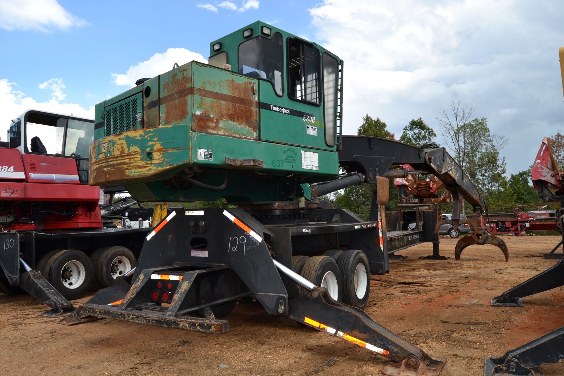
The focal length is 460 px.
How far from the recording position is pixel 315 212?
7.97 metres

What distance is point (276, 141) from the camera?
18.9 ft

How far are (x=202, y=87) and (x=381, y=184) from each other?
15.0 ft

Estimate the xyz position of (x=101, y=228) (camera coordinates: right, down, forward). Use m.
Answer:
(-4.08, 0.91, 10.43)

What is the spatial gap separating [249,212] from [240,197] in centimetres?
30

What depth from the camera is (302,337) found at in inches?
218

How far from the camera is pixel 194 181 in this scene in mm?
5227

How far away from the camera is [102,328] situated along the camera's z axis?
6.20 meters

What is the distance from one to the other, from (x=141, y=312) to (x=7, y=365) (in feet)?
4.84

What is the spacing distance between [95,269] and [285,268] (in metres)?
5.82

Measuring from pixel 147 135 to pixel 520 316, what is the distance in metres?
5.36

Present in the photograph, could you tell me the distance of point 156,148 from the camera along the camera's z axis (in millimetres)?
4914

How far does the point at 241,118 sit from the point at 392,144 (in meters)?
5.02

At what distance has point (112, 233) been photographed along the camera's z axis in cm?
939

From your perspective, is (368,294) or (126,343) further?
(368,294)

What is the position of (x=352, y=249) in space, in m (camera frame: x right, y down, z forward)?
(1.11, 0.97, 7.26)

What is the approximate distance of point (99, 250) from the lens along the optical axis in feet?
31.4

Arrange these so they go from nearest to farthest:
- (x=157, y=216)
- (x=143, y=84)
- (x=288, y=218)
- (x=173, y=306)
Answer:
1. (x=173, y=306)
2. (x=143, y=84)
3. (x=288, y=218)
4. (x=157, y=216)

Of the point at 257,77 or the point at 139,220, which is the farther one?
the point at 139,220

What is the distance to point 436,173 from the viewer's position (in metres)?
10.7

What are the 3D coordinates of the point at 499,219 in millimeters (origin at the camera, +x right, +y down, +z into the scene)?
(11385, 1668, 24141)

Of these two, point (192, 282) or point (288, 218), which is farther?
point (288, 218)

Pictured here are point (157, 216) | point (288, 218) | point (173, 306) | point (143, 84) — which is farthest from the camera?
point (157, 216)
